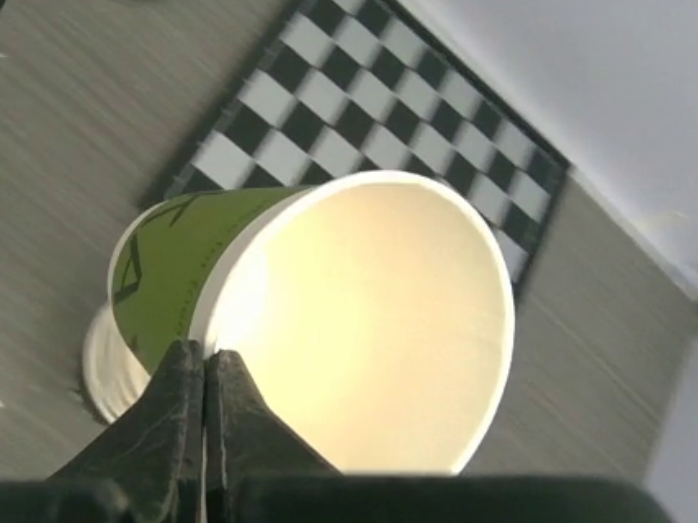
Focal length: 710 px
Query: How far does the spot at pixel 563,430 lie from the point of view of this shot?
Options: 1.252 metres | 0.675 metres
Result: 0.675 metres
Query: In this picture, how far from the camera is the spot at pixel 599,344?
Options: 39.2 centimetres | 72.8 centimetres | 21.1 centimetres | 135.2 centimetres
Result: 72.8 centimetres
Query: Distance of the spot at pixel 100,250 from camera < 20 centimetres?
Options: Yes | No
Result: No
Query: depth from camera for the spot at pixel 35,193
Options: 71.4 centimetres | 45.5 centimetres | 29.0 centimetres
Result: 45.5 centimetres
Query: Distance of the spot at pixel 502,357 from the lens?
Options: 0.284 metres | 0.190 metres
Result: 0.190 metres
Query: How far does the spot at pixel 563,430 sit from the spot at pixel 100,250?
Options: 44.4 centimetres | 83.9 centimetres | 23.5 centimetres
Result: 44.4 centimetres
